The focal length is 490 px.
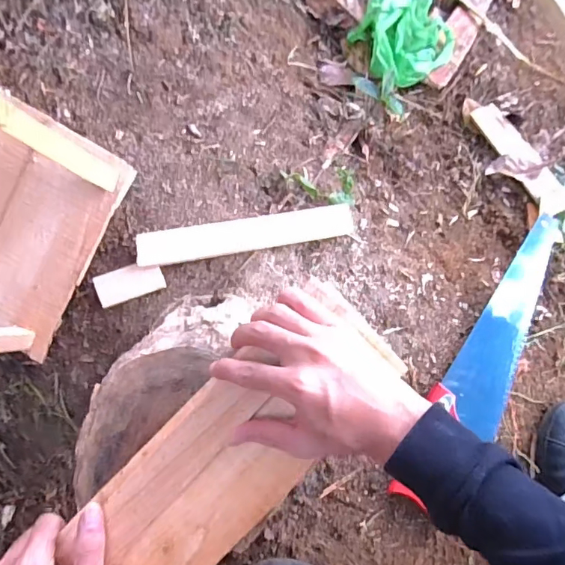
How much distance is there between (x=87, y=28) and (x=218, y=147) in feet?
0.669

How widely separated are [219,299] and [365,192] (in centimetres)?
29.2

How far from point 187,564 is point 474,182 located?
24.66 inches

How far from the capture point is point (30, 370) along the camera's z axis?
0.599 metres

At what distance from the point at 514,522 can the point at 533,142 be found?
66.5 centimetres

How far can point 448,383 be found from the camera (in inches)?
21.87

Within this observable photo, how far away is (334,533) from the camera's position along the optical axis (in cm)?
51.9

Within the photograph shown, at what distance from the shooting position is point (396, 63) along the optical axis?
774 mm

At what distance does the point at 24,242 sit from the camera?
1.944ft

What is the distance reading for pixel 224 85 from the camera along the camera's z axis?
66.8 centimetres

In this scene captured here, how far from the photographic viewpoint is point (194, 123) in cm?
64.5

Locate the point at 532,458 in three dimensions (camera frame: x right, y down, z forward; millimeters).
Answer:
(314, 220, 568)

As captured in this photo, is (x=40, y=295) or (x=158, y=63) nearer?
(x=40, y=295)

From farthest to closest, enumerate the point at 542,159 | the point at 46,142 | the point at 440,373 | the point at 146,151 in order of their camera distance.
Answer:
1. the point at 542,159
2. the point at 146,151
3. the point at 440,373
4. the point at 46,142

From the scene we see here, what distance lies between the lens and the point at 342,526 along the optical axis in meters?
0.520

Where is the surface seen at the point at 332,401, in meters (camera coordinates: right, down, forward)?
(0.034, 0.081, 0.324)

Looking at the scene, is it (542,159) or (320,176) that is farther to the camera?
(542,159)

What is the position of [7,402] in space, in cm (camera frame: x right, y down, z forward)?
(-32.0, 14.5, 61.2)

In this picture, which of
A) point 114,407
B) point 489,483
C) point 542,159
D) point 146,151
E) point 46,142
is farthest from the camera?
point 542,159

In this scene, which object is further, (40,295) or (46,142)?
(40,295)

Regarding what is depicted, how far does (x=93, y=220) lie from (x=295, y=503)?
38.2 centimetres

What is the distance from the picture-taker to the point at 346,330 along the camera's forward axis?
36.4 cm

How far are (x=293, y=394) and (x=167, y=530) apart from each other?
0.172 meters
